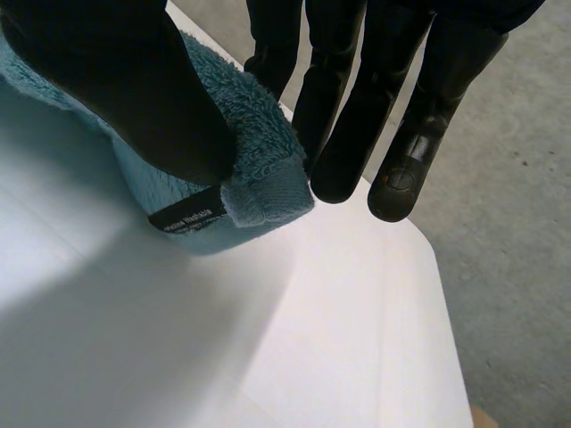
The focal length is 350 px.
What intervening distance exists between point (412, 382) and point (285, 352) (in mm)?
153

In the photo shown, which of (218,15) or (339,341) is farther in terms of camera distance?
(218,15)

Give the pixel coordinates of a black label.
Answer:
[188, 217]

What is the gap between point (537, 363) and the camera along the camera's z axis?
73.3 centimetres

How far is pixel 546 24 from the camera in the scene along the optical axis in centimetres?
52.1

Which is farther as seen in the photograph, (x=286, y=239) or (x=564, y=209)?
(x=564, y=209)

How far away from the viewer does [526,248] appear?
2.135 feet

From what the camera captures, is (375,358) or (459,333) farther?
(459,333)

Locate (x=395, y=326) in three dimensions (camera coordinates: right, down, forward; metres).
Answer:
(0.116, 0.119, 0.360)

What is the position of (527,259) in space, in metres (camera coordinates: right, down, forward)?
(0.464, 0.092, 0.658)

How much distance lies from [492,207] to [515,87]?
20.8 centimetres

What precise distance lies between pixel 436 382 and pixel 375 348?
0.301ft

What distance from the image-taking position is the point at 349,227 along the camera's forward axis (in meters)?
0.46

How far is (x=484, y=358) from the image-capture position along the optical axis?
761mm

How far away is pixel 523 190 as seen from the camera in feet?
2.02

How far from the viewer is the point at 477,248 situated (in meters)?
0.68

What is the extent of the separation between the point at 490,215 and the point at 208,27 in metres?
0.63

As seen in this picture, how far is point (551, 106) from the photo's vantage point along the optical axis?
558 millimetres
